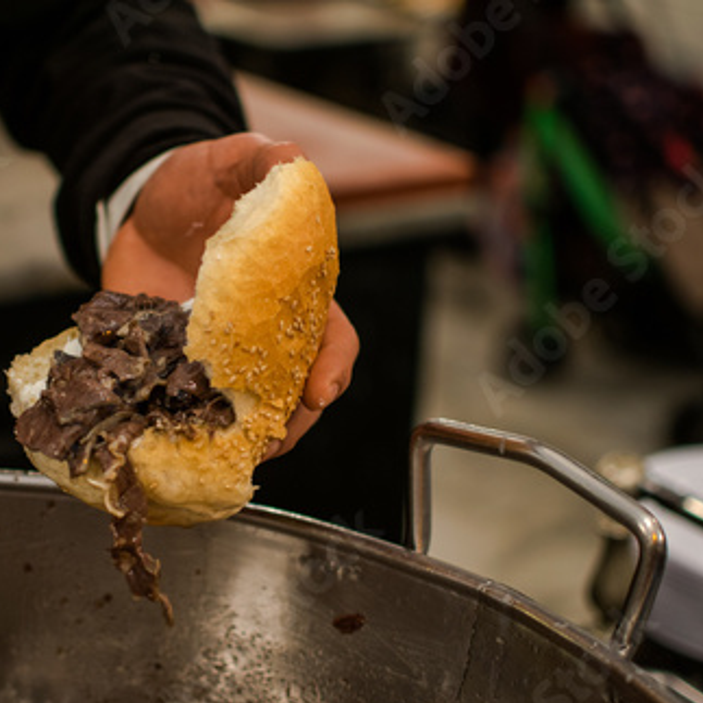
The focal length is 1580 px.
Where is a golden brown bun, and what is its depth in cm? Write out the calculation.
Position in the image: (231, 347)
Endpoints: (109, 508), (323, 181)
Apparent size = sqrt((323 - 109)**2 + (508 - 181)**2) = 391 px
Real size ~ 15.1 cm
Depth = focal length * real size / apparent size = 1580 * 15.1 / 391 = 61.0 cm
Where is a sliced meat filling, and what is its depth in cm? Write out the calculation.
Position in the image: (122, 408)
Endpoints: (127, 294), (131, 590)
Apparent size = sqrt((131 - 127)**2 + (590 - 294)**2) = 296 px
Real size ~ 11.8 cm
Depth = focal length * real size / apparent size = 1580 * 11.8 / 296 = 63.0 cm
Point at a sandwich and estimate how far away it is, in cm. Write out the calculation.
Position in the image: (186, 373)
Endpoints: (81, 499), (329, 194)
Apparent size = sqrt((329 - 81)**2 + (499 - 194)**2) = 393 px
Real size ~ 15.4 cm
Depth = focal length * real size / apparent size = 1580 * 15.4 / 393 = 61.9 cm
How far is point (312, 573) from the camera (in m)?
0.633
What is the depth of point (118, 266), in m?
0.710
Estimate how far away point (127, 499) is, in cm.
60.4
